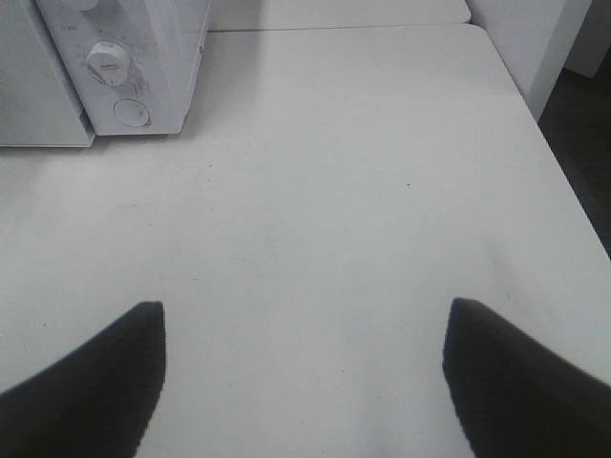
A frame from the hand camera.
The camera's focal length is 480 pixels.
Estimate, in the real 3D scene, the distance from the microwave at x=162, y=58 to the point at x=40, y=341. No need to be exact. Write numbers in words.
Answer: twenty-seven centimetres
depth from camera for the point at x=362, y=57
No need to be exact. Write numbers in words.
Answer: sixty-four centimetres
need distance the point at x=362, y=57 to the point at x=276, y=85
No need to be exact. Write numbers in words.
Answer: thirteen centimetres
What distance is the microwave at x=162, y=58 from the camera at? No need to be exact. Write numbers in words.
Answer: forty-six centimetres
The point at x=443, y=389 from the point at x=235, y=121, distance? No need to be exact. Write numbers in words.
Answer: thirty-six centimetres
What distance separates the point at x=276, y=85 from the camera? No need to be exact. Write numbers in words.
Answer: sixty centimetres
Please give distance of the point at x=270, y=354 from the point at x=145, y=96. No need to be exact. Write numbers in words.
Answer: twenty-nine centimetres
